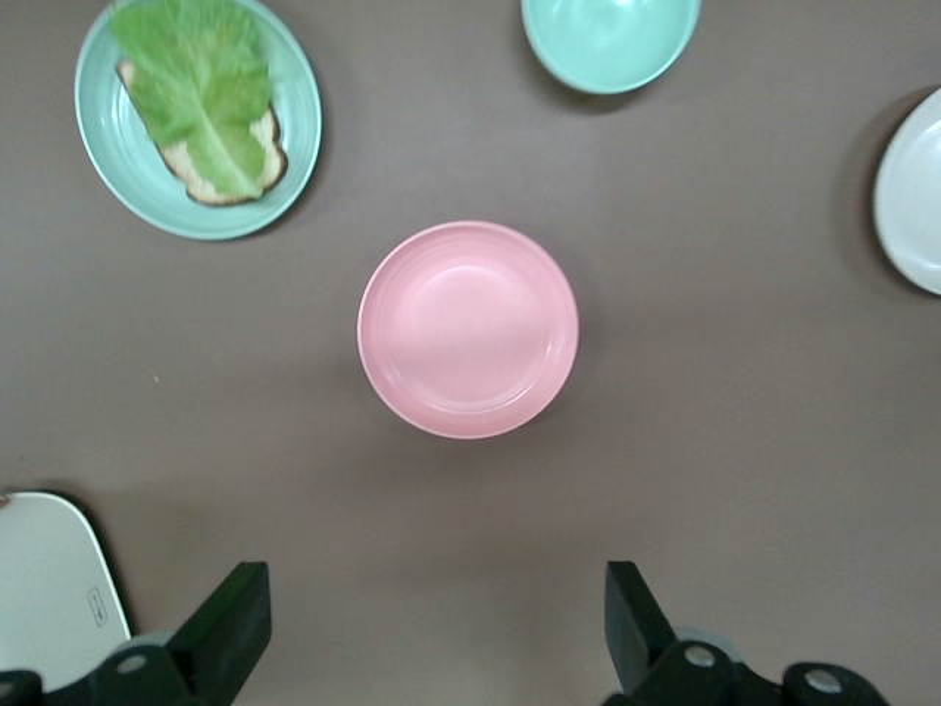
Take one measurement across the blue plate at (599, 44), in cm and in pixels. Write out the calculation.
Actual size ≈ 11.6 cm
Edge pixels: (532, 47), (684, 47)
Size in the image = 684 - 532 = 152 px
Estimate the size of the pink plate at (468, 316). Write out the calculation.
Actual size ≈ 19.6 cm
Edge pixels: (359, 330), (577, 330)
Size in the image = 577 - 359 = 218 px
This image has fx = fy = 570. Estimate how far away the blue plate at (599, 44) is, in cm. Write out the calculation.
Depth = focal length · actual size / size in the image = 570 · 11.6 / 152 = 43.5 cm
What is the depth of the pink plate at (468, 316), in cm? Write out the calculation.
Depth = focal length · actual size / size in the image = 570 · 19.6 / 218 = 51.2 cm
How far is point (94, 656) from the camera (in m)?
0.56
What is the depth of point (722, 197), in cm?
51.4
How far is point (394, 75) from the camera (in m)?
0.49
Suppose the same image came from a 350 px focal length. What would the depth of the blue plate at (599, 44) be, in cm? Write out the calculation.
Depth = focal length · actual size / size in the image = 350 · 11.6 / 152 = 26.7 cm
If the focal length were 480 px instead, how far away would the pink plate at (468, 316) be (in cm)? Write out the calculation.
Depth = focal length · actual size / size in the image = 480 · 19.6 / 218 = 43.2 cm
